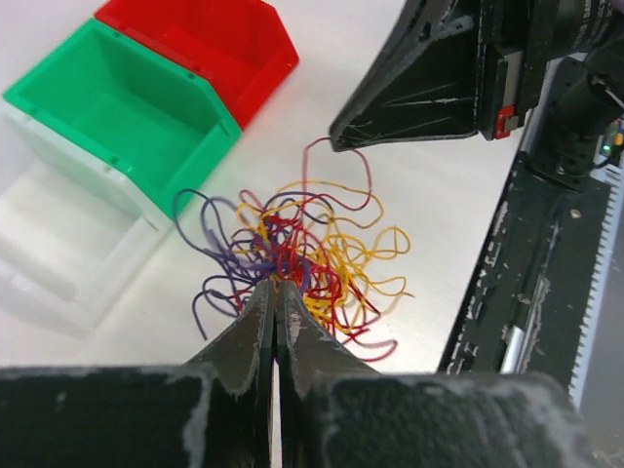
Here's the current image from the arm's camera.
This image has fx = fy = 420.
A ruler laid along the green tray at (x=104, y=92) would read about 0.183 m.
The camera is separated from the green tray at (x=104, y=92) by 0.467 m.
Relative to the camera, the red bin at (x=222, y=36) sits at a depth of 0.494 m.
